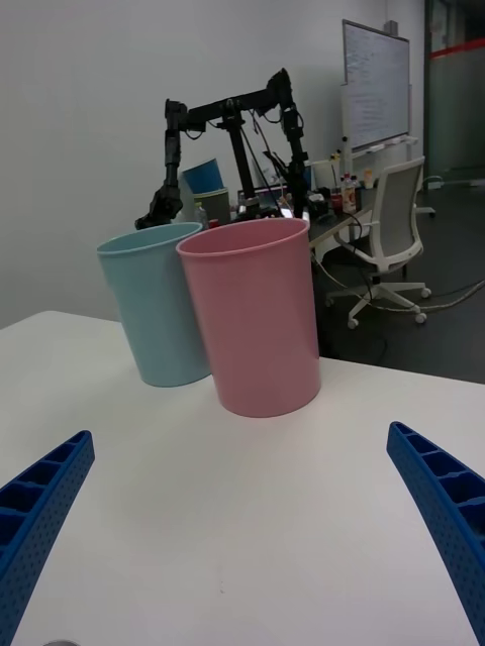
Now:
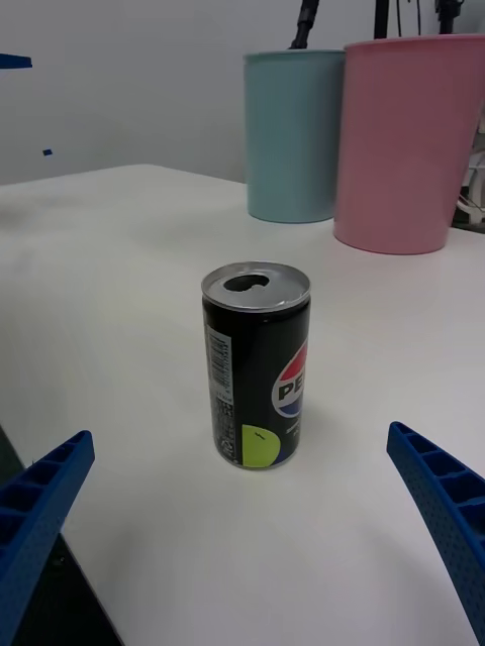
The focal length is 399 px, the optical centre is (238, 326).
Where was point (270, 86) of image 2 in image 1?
[125, 277]
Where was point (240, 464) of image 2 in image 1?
out of view
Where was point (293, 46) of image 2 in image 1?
[167, 184]
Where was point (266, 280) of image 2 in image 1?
out of view
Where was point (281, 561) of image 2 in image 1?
out of view
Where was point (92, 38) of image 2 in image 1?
out of view
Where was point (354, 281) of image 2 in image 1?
[229, 470]
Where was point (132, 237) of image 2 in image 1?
[20, 441]
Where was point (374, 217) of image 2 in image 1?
[243, 389]
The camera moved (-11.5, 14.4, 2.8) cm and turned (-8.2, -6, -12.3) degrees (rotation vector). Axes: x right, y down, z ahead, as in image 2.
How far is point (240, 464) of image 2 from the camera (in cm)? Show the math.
In image 1: out of view, so can't triangulate
Depth ≈ 21.9 cm
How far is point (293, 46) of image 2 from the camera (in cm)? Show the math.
In image 1: (167, 184)
Lens distortion: too large to triangulate
Depth ≈ 96.0 cm
